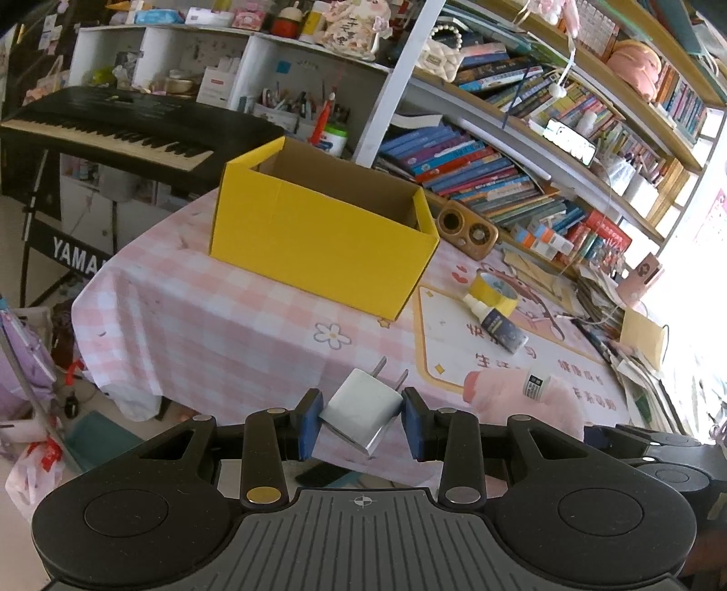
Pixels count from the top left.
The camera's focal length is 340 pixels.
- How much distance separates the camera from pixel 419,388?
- 33.3 centimetres
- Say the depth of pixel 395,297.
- 38.0 centimetres
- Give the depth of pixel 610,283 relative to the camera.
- 77.6 centimetres
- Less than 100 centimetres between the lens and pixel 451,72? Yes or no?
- Yes
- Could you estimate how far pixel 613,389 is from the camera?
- 51.5 centimetres
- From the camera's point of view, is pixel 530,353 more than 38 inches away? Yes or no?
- No
